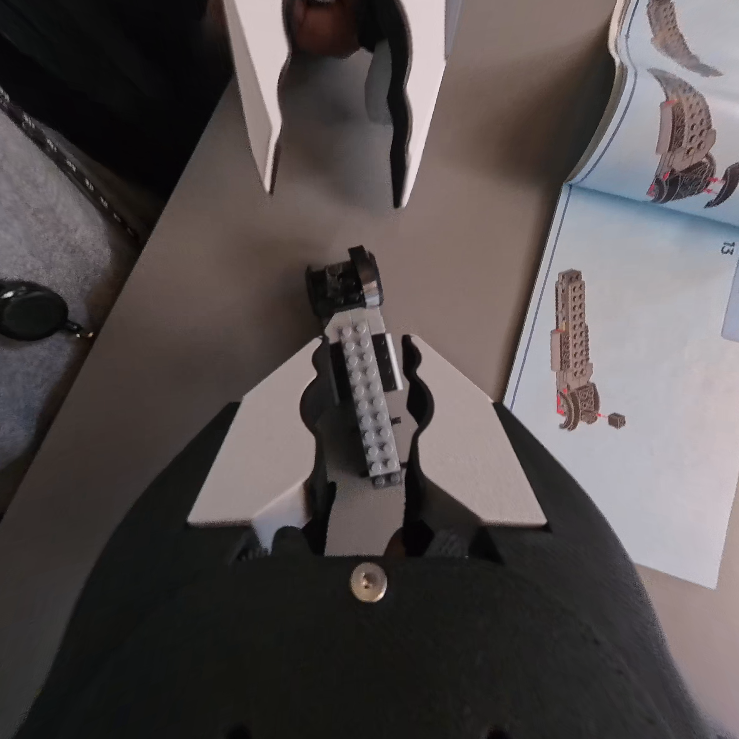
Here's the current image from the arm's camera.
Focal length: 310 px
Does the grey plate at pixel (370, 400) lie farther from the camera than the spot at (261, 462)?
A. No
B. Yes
B
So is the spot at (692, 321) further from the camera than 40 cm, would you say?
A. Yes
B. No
B
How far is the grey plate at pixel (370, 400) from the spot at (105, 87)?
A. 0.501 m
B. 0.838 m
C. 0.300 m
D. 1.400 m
C
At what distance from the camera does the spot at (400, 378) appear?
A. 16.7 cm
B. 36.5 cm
A
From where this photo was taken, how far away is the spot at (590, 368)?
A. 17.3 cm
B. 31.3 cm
A
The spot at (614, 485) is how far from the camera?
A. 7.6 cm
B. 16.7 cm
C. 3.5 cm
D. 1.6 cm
B
